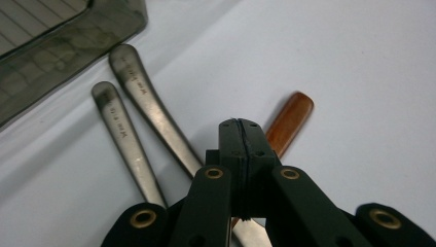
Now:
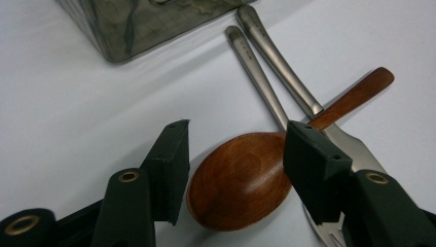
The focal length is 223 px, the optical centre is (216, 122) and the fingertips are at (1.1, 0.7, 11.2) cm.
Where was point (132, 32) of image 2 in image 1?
out of view
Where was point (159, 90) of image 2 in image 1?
out of view
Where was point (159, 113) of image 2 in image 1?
out of view
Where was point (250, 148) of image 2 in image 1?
out of view
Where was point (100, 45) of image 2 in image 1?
out of view
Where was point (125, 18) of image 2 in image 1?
out of view
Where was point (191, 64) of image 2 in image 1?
[40, 160]
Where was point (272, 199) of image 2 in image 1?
out of view
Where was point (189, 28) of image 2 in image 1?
[35, 99]
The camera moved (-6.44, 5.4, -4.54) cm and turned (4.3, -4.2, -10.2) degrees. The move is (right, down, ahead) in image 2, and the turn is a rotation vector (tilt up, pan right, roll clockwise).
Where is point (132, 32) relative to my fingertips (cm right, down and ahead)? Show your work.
Match in image 1: out of view, so can't triangulate
Estimated depth: about 13.7 cm
Right of the camera = (x - centre x) * depth / focal length = (132 - 216) * 13.7 / 223 = -5.2 cm
Down from the camera = (y - centre y) * depth / focal length = (32 - 122) * 13.7 / 223 = -5.5 cm
Offset = (right, down, depth) - fingertips = (-5.2, -5.5, 13.7) - (1.1, 0.7, 11.2) = (-6.3, -6.2, 2.5) cm
Between the fingers? no
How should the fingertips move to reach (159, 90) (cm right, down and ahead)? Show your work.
Match in image 1: out of view, so can't triangulate
Estimated depth: about 14.6 cm
Right of the camera = (x - centre x) * depth / focal length = (159 - 216) * 14.6 / 223 = -3.7 cm
Down from the camera = (y - centre y) * depth / focal length = (90 - 122) * 14.6 / 223 = -2.1 cm
Offset = (right, down, depth) - fingertips = (-3.7, -2.1, 14.6) - (1.1, 0.7, 11.2) = (-4.8, -2.8, 3.4) cm
Between the fingers? no
